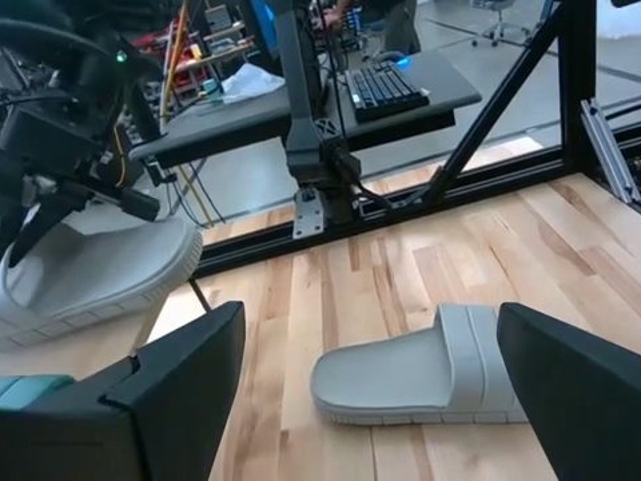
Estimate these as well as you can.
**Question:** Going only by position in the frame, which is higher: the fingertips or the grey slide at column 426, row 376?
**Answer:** The fingertips

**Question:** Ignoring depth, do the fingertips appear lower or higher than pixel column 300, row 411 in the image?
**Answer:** Higher

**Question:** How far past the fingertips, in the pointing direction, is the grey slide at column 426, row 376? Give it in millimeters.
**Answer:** About 224 mm

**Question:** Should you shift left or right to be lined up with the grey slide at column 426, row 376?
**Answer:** Right

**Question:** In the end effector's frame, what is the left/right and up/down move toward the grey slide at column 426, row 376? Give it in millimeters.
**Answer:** 71 mm right and 185 mm down

